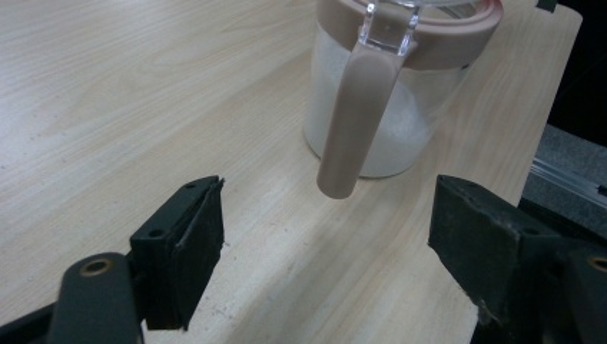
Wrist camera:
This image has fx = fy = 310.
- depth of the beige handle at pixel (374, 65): 11 cm
